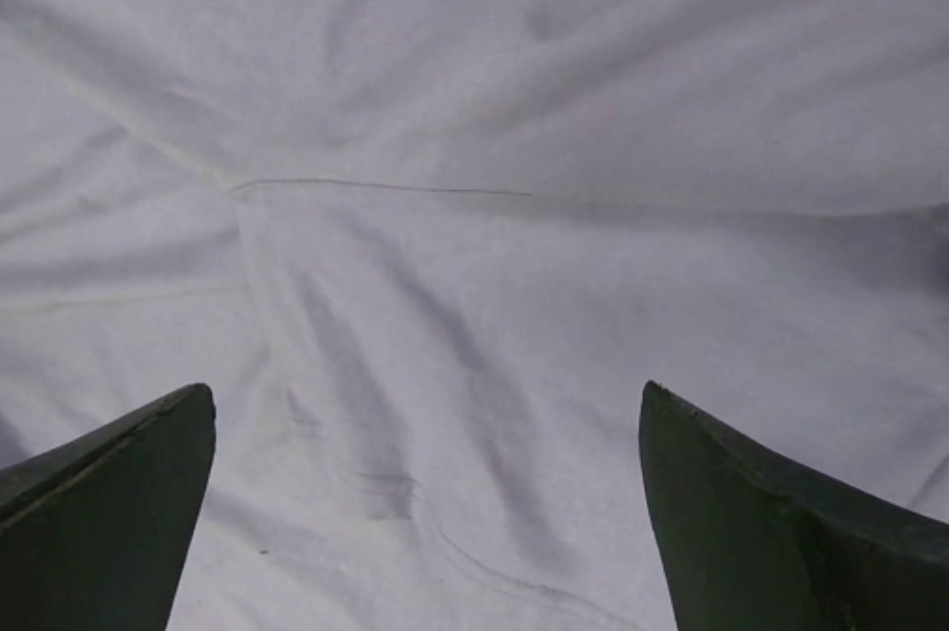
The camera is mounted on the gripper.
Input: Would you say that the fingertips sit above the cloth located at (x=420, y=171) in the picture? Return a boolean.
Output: false
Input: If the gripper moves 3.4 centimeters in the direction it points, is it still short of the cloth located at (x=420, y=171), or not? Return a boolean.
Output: true
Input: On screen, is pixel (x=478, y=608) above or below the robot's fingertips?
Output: below
